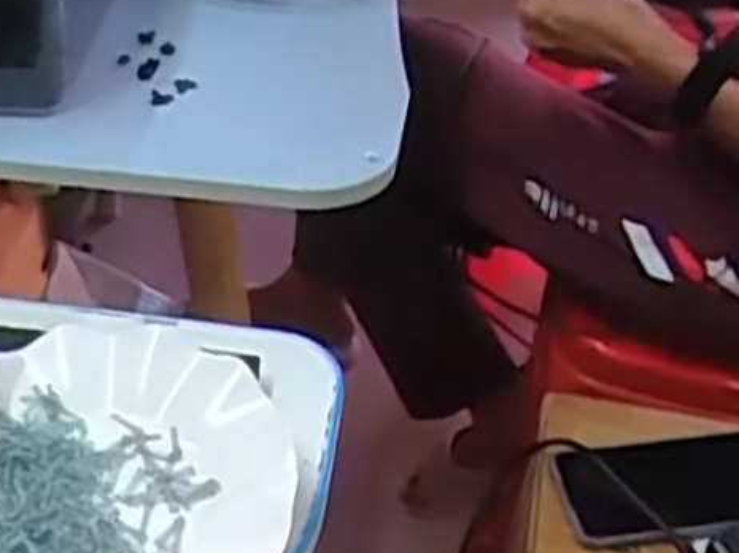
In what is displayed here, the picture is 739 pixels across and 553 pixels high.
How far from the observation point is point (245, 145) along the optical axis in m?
0.72

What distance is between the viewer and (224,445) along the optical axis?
1.778 ft

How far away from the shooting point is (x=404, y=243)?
3.735ft

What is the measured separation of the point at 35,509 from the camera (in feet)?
1.63

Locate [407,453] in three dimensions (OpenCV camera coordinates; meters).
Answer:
(0.041, 0.195, 1.268)

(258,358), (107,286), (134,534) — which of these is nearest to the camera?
(134,534)

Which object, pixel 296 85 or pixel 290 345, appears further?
pixel 296 85

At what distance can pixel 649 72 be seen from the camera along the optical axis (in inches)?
32.16

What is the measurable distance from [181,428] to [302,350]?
0.10 metres

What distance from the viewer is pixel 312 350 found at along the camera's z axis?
0.64 m

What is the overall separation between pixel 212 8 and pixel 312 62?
8.9cm

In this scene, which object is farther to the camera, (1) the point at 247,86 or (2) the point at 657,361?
(2) the point at 657,361

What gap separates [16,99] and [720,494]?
56.4 cm

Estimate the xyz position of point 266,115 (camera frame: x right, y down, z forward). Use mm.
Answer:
(-66, -102, 735)

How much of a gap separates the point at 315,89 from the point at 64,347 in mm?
255

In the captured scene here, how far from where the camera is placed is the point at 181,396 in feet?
1.87

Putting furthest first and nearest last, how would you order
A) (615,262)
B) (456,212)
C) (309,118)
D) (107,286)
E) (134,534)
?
(107,286) > (456,212) > (615,262) > (309,118) > (134,534)

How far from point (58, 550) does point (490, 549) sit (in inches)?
29.92

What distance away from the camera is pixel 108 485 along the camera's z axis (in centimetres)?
52.8

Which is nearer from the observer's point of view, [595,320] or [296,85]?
[296,85]

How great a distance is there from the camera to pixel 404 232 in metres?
1.12

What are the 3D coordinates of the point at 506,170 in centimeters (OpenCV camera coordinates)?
(10.5, -8.2, 92.6)

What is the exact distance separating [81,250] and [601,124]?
0.69 m
